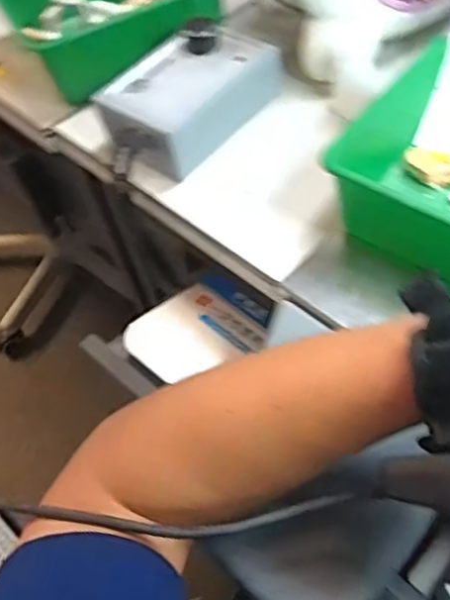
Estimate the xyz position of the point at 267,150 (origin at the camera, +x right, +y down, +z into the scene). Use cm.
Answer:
(3.7, -11.8, 49.3)

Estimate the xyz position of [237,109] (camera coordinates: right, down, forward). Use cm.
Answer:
(1.4, -15.1, 49.9)

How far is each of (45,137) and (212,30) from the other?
170mm

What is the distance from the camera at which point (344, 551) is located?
326 mm

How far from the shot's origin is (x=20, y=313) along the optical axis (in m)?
1.404

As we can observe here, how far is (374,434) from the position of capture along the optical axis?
0.273 metres

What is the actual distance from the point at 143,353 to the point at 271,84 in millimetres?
245

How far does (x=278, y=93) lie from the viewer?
519 millimetres

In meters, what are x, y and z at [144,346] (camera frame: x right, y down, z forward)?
(-0.061, 0.039, 0.511)

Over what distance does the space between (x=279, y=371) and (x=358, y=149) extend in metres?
0.204

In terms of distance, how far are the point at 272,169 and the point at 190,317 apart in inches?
5.46

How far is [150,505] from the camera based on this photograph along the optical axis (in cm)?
29.1

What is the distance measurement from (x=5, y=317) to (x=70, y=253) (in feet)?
0.632

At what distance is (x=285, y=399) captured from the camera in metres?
0.271

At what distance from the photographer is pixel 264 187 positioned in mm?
474

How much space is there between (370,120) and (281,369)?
217mm

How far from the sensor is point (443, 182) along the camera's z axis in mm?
430

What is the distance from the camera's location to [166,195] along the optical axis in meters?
0.473
